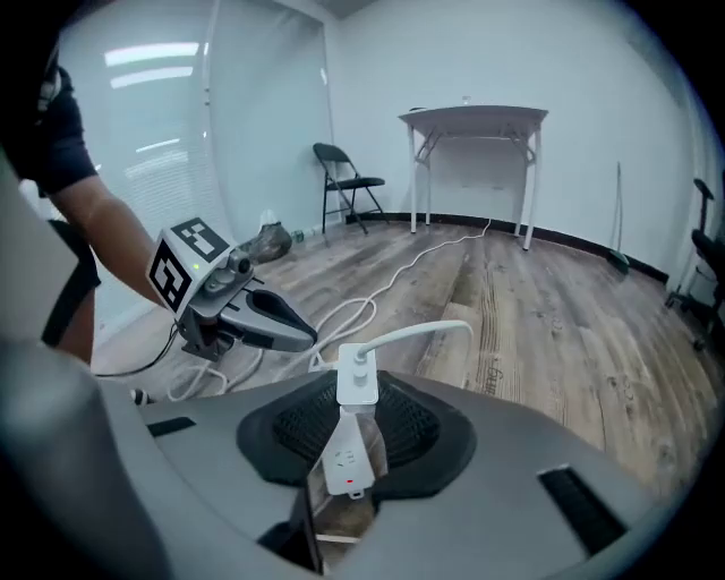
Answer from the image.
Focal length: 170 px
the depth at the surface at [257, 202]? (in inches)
The surface at [257, 202] sits about 42.2 inches away.
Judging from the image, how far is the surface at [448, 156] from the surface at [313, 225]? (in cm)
Best guess: 134.4 centimetres.
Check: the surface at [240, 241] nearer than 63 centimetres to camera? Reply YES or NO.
NO
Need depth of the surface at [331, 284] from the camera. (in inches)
Roughly 24.7 inches from the viewpoint.
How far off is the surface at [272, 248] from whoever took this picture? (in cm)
About 95.1 centimetres from the camera.
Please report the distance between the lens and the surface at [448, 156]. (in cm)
Approximately 113.5 centimetres.
